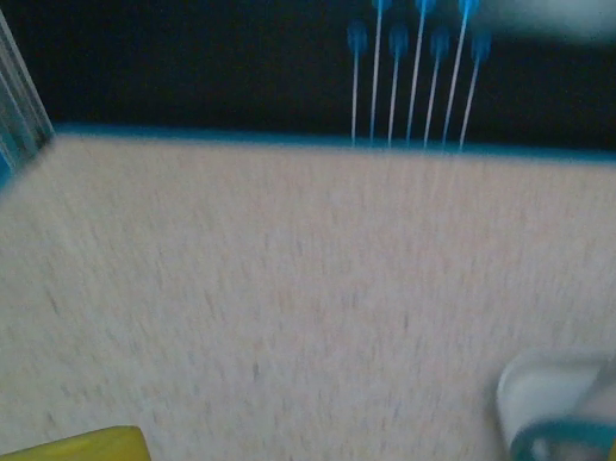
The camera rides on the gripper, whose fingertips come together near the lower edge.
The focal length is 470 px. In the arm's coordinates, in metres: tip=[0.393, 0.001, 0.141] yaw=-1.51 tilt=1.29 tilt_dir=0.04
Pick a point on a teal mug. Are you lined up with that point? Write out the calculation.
Teal mug: pixel (560, 458)
Where the gripper would land, going straight down: below the image
Offset right in the image ≈ 0.084 m
Offset up in the image ≈ 0.047 m
Image right, in the arm's axes = (cos(yaw), sin(yaw)) = (cos(-1.51), sin(-1.51)) = (0.061, -0.998)
Image up, in the arm's axes = (-sin(yaw), cos(yaw)) = (0.998, 0.061)
Move = offset right × image right + offset up × image up = 0.084 × (0.061, -0.998) + 0.047 × (0.998, 0.061) = (0.052, -0.081) m
New position = tip + move = (0.393, 0.001) + (0.052, -0.081) = (0.445, -0.080) m
Length of the move = √(0.052² + (-0.081)²) = 0.096 m
Lined up (within 0.02 m)? 0.096 ≥ 0.02, so no
